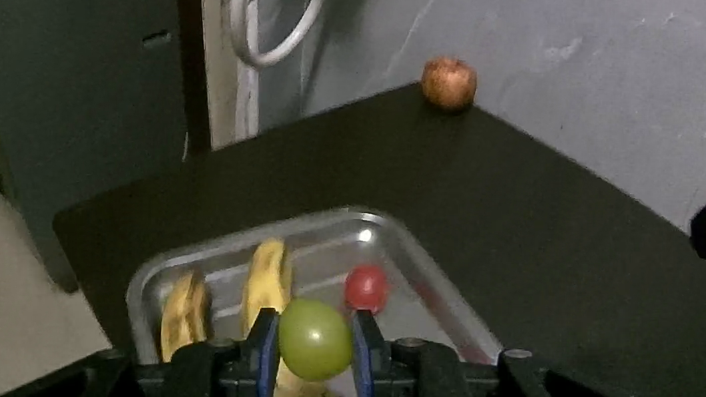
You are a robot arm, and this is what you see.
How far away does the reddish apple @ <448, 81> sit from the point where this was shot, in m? 0.52 m.
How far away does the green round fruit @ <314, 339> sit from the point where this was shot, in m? 0.15 m.
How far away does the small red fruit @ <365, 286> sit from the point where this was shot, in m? 0.31 m.
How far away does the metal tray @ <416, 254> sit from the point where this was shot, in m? 0.35 m.
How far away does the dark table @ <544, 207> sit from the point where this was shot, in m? 0.43 m.
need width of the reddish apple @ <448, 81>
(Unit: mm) 64 mm.
